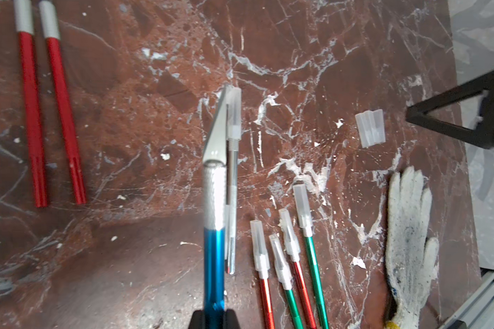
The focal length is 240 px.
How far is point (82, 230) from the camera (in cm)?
14.9
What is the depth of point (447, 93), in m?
0.245
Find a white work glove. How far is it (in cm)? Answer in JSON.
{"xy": [410, 253], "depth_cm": 33.4}
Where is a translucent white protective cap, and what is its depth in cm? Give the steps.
Position in the image: (260, 254)
Endpoints: (255, 220), (264, 278)
Size in pixels = √((264 - 255)² + (278 - 220)²) = 59 px
Real size ≈ 4.8 cm
Distance = focal length · real size / size in pixels = 240 · 4.8 / 59 = 19.5 cm
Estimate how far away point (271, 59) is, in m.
0.234
